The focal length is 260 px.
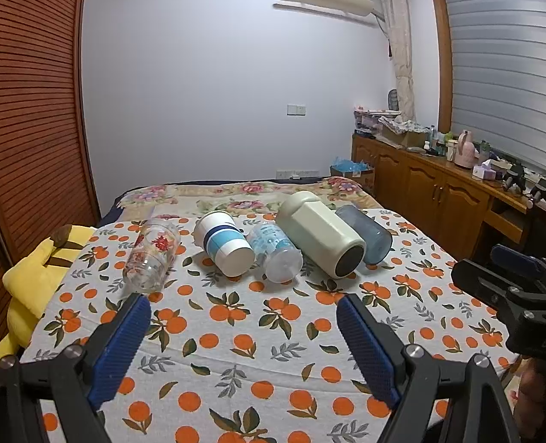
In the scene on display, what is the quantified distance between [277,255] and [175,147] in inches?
81.94

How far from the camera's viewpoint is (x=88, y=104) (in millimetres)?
1717

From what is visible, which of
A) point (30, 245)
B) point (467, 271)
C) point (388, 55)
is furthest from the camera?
point (388, 55)

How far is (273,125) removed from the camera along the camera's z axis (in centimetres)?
223.4

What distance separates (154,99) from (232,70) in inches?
27.89

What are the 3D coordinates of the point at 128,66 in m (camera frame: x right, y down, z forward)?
(-1.177, -1.331, 1.685)

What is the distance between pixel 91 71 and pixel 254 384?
8.289ft

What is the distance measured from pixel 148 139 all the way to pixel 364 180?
6.099 feet

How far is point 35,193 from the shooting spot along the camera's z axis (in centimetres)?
64.2

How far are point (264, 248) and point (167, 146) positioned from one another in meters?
2.07

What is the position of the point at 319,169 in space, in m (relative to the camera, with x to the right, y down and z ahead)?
(0.463, -0.504, 2.517)

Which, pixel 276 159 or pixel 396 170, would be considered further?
pixel 276 159

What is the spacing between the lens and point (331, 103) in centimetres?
225.6

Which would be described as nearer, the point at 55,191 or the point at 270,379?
the point at 270,379

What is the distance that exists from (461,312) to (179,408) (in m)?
0.38

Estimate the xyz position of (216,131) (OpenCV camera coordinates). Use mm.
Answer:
(-473, -778, 2140)

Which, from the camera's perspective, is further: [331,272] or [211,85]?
[211,85]

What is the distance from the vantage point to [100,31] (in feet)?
4.75

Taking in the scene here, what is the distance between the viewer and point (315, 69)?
2.08 metres

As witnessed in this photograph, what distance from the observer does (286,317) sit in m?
0.30

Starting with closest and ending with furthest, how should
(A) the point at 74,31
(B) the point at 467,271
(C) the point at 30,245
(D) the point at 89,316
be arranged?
(B) the point at 467,271, (D) the point at 89,316, (C) the point at 30,245, (A) the point at 74,31

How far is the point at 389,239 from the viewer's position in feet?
1.29

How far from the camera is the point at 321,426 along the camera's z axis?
175mm
